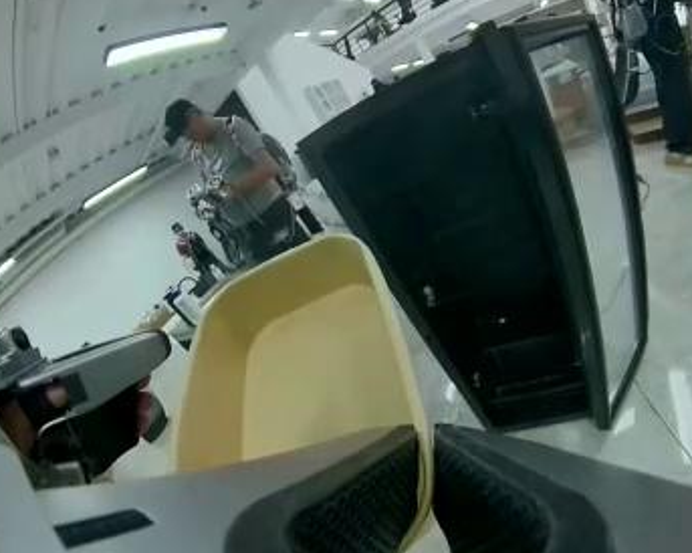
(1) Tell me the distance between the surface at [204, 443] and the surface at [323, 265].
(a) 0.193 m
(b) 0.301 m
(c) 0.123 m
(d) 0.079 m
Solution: c
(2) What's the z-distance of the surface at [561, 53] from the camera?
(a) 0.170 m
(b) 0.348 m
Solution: b
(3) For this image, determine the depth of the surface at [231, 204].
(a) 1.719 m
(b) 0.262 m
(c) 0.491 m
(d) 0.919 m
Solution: a
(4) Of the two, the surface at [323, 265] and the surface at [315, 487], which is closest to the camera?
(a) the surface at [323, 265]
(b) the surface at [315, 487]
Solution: b
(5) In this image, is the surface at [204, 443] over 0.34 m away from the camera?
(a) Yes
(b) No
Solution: b
